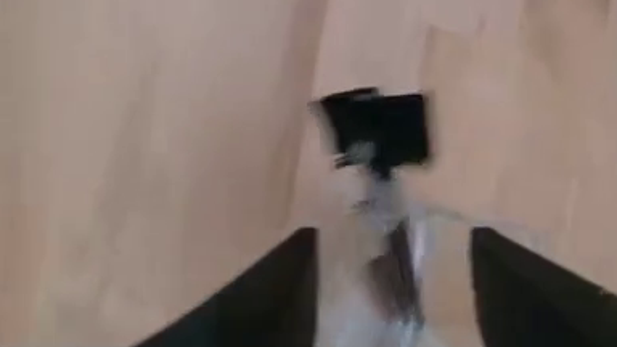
Input: Distance, pixel (449, 110) to the glassy organizer at (386, 288)? Report lengths in millimeters.
Output: 85 millimetres.
Input: From the camera, how far is the glassy organizer at (386, 288)? Report lengths in millimeters.
Output: 231 millimetres.
Input: depth from camera for pixel (171, 81)
Report lengths in millimeters.
Output: 213 millimetres.
Input: Please report the distance between the lens and pixel (190, 212). Report lengths in millimeters.
Output: 217 millimetres.
Input: is pixel (580, 262) more distant from the lens than pixel (415, 140)
(Y/N)
Output: Y.
